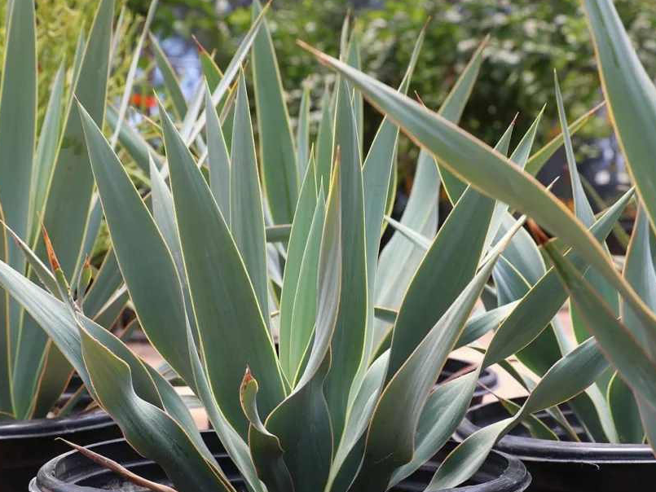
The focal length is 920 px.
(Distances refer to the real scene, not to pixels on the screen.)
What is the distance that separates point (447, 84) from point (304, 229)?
3.10 metres

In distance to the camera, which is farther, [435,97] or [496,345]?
[435,97]

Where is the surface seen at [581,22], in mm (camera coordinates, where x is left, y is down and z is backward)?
(-995, -878, -3638)

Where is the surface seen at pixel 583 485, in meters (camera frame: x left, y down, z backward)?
(-0.18, 0.17, -0.65)

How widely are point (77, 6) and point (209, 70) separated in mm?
654

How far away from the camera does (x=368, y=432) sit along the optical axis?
54cm

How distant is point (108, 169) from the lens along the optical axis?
0.57m

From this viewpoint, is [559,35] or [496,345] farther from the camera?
[559,35]

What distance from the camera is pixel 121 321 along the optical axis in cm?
189

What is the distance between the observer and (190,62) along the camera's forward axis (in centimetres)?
381

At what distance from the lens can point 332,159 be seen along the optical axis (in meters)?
0.70

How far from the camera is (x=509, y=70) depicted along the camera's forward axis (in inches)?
137

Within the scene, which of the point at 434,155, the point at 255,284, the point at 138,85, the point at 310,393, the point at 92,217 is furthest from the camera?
the point at 138,85

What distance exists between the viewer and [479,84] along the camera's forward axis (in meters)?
3.52

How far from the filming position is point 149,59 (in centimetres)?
235

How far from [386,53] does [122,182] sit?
3.21 m

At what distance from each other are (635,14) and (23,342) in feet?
11.1

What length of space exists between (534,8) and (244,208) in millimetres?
3360

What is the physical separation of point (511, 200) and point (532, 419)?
43cm

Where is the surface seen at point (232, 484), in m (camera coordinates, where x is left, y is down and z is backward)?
(0.07, 0.17, -0.67)

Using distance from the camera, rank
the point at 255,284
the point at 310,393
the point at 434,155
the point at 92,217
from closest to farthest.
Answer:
the point at 434,155 → the point at 310,393 → the point at 255,284 → the point at 92,217

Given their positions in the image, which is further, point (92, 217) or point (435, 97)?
point (435, 97)

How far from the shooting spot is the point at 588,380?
0.55 meters
